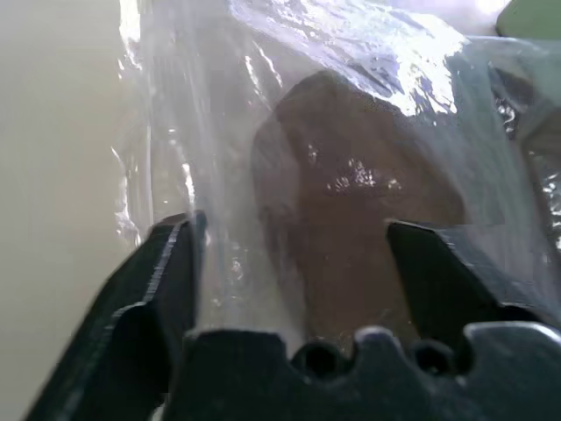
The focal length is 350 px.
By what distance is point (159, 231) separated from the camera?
8.1 cm

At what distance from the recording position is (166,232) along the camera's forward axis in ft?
0.26

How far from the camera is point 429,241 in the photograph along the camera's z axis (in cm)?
8.1

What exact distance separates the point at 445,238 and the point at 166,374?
0.217ft

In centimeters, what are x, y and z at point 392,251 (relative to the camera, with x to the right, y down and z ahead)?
(3.1, 1.1, 9.4)

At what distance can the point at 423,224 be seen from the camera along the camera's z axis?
0.09 meters

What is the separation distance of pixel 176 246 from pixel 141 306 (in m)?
0.02

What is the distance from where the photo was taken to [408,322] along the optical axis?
0.09 meters

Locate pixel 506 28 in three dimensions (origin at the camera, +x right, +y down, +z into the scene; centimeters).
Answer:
(18.0, -14.3, 27.2)

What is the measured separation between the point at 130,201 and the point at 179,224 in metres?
0.04

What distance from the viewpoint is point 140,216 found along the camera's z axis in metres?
0.12

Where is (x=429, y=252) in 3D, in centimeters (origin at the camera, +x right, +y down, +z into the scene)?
(3.5, 1.0, 8.0)

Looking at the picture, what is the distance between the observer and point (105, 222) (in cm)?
11.1

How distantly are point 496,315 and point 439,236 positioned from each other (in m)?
0.02

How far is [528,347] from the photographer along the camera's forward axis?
0.05m

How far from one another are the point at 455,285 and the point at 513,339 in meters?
0.02

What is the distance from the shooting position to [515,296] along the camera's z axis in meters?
0.06

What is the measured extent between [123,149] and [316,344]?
0.10 metres
